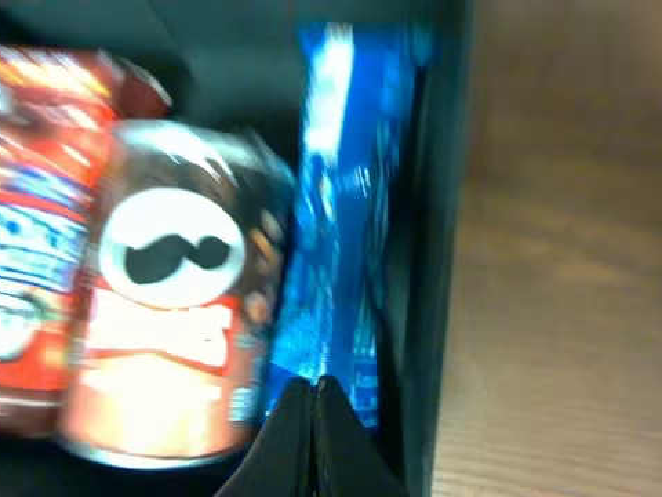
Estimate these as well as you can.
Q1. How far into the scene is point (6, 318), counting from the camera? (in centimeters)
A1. 15.0

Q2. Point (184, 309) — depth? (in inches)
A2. 5.3

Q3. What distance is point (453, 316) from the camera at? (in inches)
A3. 7.6

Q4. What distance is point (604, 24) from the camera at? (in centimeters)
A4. 20.0

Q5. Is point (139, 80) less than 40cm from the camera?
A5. yes

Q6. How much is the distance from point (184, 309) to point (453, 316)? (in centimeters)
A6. 11.3

